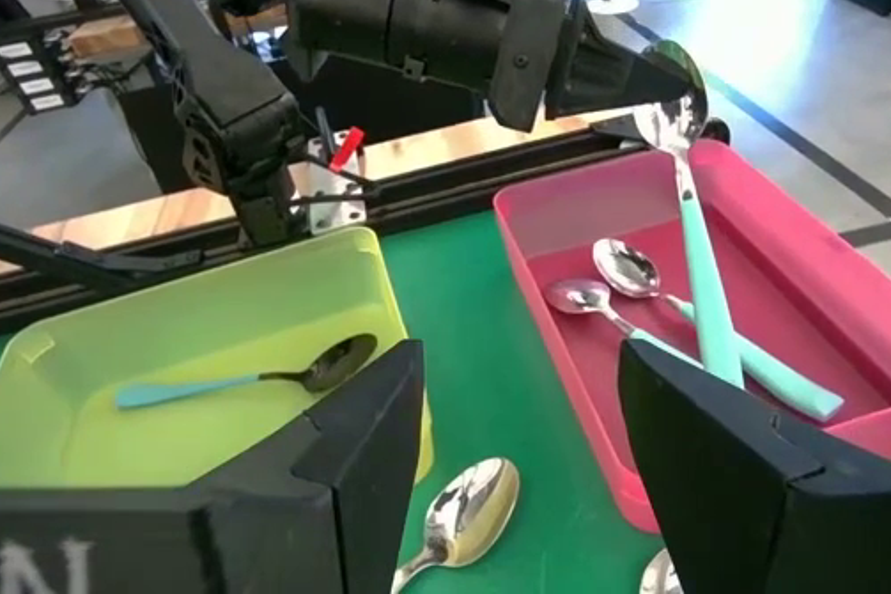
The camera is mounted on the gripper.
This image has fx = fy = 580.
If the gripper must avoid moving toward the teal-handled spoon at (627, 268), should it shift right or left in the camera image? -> left
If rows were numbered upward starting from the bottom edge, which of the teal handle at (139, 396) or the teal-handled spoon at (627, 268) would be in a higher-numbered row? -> the teal-handled spoon
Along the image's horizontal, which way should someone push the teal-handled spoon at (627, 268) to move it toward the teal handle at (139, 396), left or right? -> left
